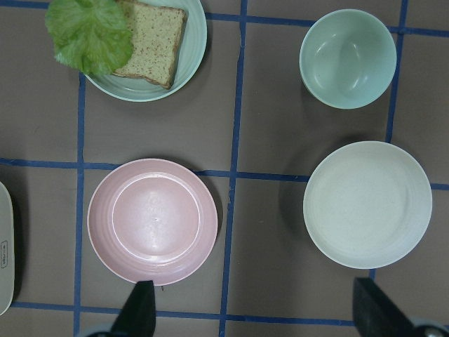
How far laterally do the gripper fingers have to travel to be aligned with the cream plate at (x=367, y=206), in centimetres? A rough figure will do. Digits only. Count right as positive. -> +21
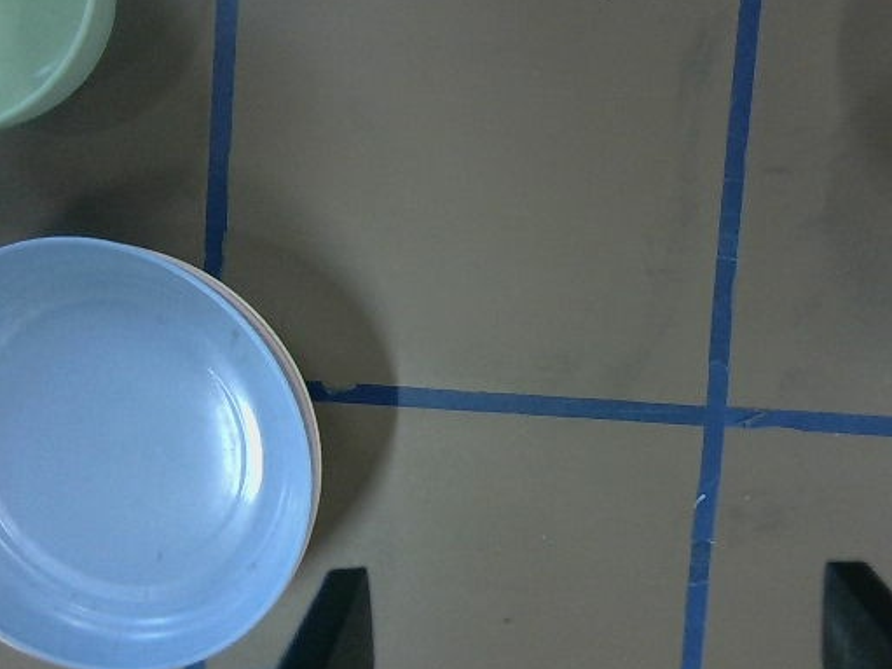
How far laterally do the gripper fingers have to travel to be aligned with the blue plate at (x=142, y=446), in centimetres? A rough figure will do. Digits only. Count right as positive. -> -20
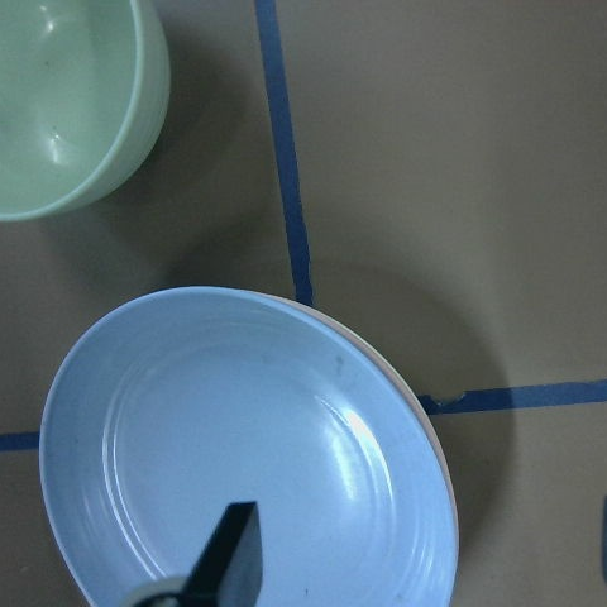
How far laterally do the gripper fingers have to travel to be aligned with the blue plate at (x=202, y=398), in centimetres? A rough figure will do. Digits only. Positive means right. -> -10
